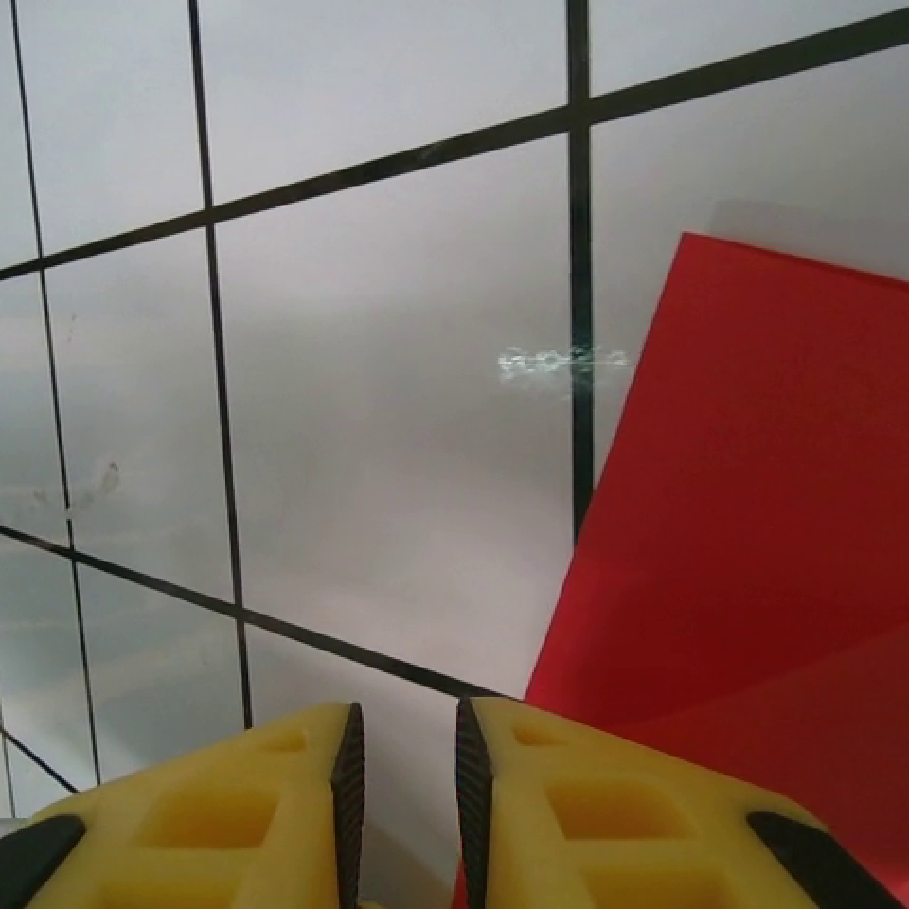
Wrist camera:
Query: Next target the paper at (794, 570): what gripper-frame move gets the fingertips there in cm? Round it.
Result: right: 5, up: 1, forward: 1
